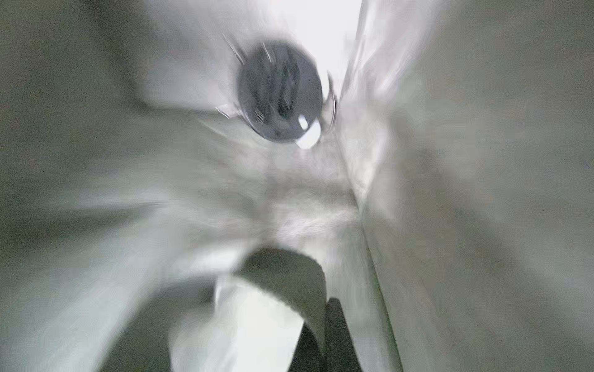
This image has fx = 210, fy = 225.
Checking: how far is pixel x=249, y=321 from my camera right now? Around 0.169 metres.
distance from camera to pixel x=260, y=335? Around 0.077 metres.
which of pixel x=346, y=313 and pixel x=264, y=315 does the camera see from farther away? Pixel x=346, y=313.
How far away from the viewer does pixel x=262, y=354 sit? Around 0.083 metres.
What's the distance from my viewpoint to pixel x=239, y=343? Around 0.168 metres.
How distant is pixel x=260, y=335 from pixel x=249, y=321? Around 0.108 metres.
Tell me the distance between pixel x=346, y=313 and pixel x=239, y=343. Around 0.099 metres.
